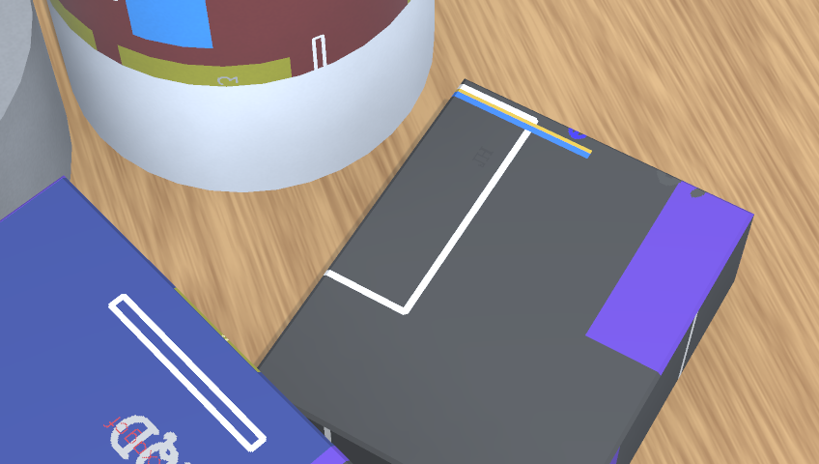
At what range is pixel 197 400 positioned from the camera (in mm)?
303

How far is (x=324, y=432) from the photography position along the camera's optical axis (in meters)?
0.34

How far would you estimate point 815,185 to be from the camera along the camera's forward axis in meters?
0.40

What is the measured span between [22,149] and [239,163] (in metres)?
0.05

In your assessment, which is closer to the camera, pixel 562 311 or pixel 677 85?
pixel 562 311

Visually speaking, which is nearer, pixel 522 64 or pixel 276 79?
pixel 276 79

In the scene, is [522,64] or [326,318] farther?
[522,64]

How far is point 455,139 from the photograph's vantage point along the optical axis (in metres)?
0.37

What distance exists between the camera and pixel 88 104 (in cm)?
39.6

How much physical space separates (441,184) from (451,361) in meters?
0.04

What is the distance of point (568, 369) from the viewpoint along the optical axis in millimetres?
339

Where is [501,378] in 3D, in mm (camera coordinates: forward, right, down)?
(338, 18, 28)

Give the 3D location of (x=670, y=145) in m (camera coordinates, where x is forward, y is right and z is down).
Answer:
(0.402, 0.060, -0.020)

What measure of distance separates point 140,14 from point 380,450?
0.322ft

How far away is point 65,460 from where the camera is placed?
29.7 cm

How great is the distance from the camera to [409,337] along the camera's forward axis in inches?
13.50

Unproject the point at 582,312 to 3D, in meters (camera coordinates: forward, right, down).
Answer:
(0.346, 0.034, 0.016)

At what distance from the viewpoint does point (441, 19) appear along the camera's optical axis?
42.2cm

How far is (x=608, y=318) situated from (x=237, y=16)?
9.4cm

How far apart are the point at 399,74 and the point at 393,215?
45mm

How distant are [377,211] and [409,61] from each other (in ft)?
0.15
